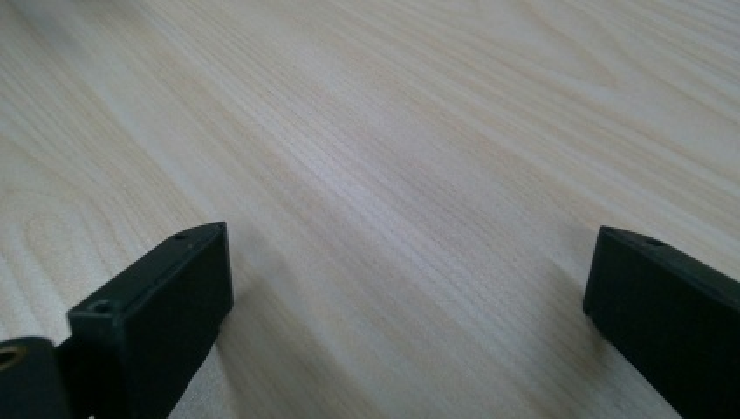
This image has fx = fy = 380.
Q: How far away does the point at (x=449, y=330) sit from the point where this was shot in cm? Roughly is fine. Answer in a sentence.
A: The camera sees the point at (x=449, y=330) at a depth of 10 cm.
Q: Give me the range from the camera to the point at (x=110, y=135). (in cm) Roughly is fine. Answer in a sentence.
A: Seen from the camera, the point at (x=110, y=135) lies at a depth of 12 cm.
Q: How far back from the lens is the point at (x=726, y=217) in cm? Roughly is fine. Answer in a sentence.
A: The point at (x=726, y=217) sits 11 cm from the camera.
